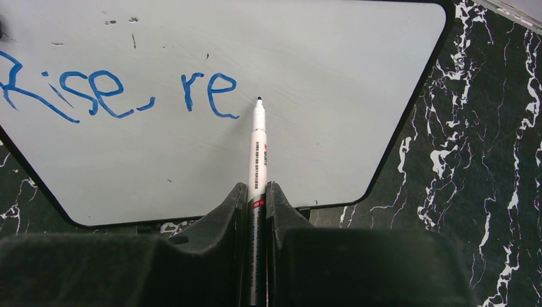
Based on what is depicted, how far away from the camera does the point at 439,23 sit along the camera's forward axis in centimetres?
17.0

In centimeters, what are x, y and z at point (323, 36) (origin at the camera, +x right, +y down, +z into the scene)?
(3.1, -7.2, 16.6)

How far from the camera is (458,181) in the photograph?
14.68 inches

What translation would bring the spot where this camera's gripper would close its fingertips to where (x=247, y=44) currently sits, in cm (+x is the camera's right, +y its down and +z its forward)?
(-0.6, -8.4, 1.5)

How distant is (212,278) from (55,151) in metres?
0.206

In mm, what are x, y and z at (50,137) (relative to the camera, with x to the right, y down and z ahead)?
(-155, -13, 193)

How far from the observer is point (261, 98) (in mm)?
192

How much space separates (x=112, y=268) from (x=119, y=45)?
0.161 meters

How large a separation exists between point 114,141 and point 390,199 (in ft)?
1.019

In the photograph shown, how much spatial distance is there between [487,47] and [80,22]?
0.537 meters

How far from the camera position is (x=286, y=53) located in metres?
0.171

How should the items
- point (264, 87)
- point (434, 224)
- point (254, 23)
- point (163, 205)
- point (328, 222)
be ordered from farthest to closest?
1. point (434, 224)
2. point (328, 222)
3. point (163, 205)
4. point (264, 87)
5. point (254, 23)

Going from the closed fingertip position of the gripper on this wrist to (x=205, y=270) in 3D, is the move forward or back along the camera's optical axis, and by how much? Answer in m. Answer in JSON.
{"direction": "back", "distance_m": 0.096}

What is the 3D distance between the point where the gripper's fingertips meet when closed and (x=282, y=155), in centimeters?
8.8

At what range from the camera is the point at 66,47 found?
153mm

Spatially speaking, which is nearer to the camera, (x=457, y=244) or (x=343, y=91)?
(x=343, y=91)

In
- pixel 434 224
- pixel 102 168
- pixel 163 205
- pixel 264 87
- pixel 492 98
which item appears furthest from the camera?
pixel 492 98

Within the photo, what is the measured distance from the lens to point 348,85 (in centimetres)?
19.3

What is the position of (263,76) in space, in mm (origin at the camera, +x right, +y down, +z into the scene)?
(-5, -52, 181)

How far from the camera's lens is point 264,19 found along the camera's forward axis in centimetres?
15.6

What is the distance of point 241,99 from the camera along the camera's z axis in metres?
0.191

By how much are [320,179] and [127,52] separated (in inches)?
7.29

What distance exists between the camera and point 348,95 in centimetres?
19.9

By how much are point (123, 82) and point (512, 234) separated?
0.489 meters

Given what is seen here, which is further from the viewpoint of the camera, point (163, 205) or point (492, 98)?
point (492, 98)

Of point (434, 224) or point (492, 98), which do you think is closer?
point (434, 224)

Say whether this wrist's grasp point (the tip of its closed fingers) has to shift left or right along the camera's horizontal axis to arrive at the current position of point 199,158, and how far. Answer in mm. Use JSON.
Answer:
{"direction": "left", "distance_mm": 50}
